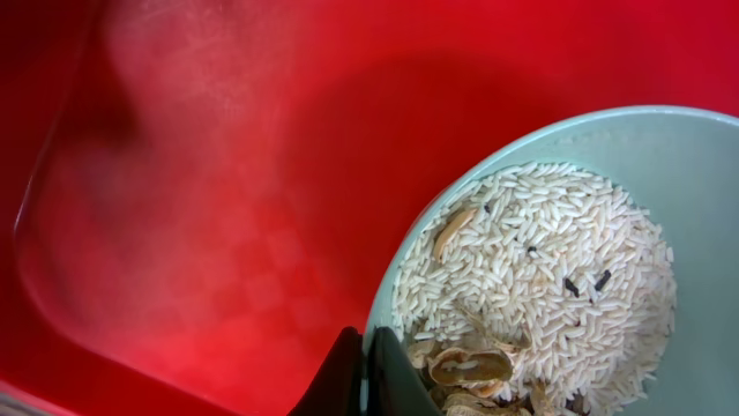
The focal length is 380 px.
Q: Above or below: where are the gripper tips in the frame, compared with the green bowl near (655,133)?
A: below
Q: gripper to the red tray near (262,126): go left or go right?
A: left
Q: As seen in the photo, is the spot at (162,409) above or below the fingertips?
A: below
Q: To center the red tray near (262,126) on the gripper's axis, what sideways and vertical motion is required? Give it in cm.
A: left 3.3 cm, then up 4.5 cm
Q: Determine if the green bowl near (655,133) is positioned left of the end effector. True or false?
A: false
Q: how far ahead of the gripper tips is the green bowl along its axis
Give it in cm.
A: 2.6 cm
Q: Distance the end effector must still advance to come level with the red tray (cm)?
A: 4.7 cm
